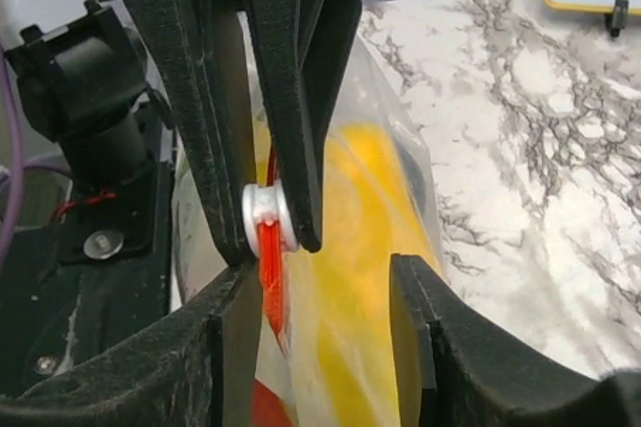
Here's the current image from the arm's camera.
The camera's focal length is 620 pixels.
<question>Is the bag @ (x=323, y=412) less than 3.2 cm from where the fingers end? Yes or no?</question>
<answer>No</answer>
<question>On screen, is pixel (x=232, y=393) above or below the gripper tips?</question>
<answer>Below</answer>
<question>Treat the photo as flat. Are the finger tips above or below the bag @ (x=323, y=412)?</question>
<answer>Above</answer>
